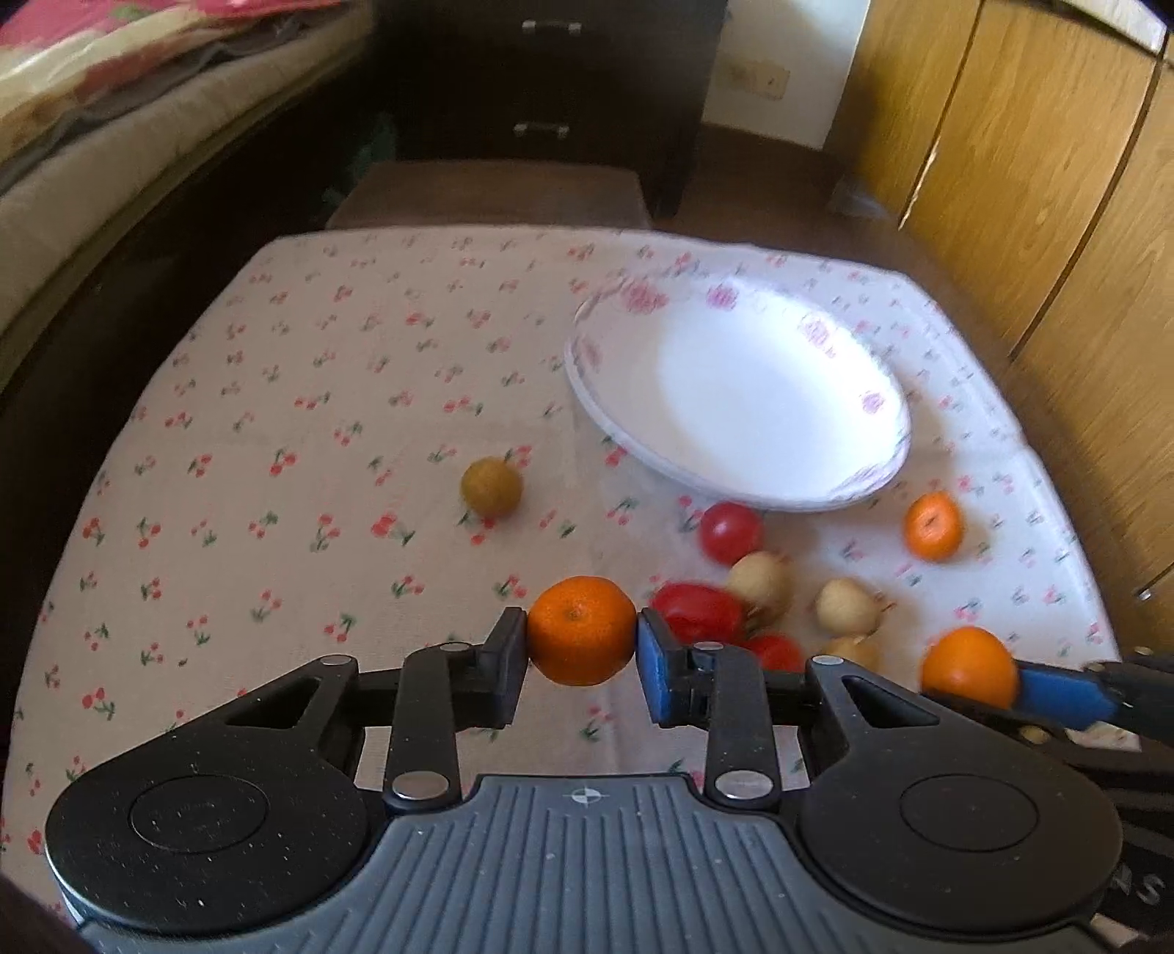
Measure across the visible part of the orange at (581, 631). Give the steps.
Actual size ≈ 3.1 cm
Opposite edges: (581, 576), (581, 685)
Size in the image = 685 - 576 = 109 px
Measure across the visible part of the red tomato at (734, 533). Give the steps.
Actual size ≈ 2.7 cm
Opposite edges: (699, 531), (763, 535)
Size in the image = √((763 - 699)² + (535 - 531)²) = 64 px
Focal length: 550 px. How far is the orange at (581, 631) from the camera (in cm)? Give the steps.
Distance from the camera = focal length × actual size / size in the image = 550 × 3.1 / 109 = 15.6 cm
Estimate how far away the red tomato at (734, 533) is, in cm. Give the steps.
Distance from the camera = focal length × actual size / size in the image = 550 × 2.7 / 64 = 23.2 cm
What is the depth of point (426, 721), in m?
0.08
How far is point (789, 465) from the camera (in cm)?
26.7
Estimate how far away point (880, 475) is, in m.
0.23
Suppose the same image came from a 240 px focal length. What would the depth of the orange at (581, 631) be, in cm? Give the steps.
Distance from the camera = focal length × actual size / size in the image = 240 × 3.1 / 109 = 6.8 cm
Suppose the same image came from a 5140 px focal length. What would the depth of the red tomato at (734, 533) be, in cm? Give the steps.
Distance from the camera = focal length × actual size / size in the image = 5140 × 2.7 / 64 = 216.8 cm
